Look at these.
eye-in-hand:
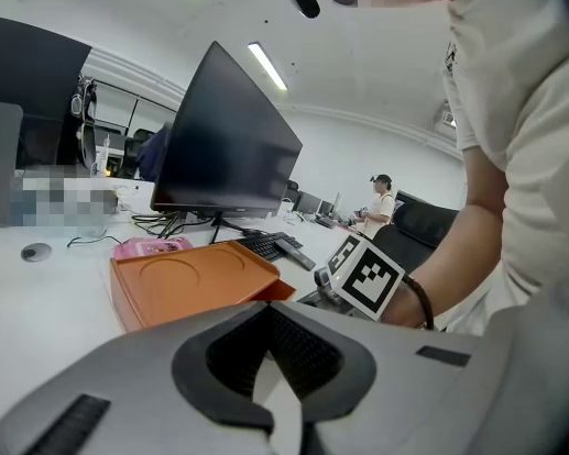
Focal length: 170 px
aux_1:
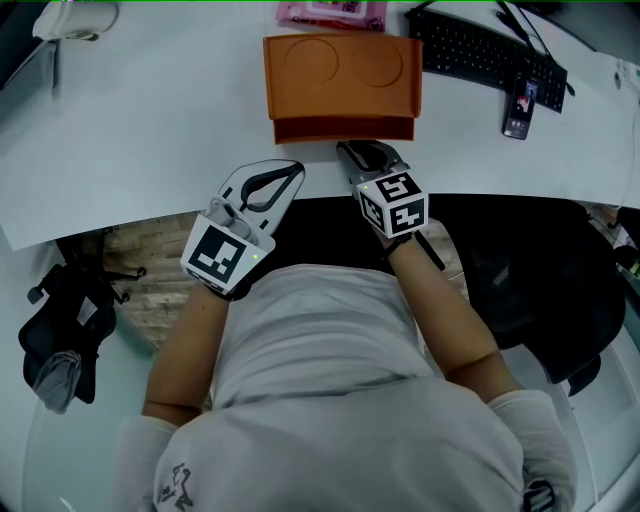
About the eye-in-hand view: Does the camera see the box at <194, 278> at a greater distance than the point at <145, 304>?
Yes
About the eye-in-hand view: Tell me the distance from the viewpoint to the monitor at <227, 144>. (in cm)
37.1cm
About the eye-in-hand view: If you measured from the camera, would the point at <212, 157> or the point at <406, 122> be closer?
The point at <212, 157>
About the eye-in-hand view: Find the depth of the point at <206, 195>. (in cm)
39.2cm
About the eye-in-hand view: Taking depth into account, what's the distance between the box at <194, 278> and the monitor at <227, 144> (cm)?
32.3cm
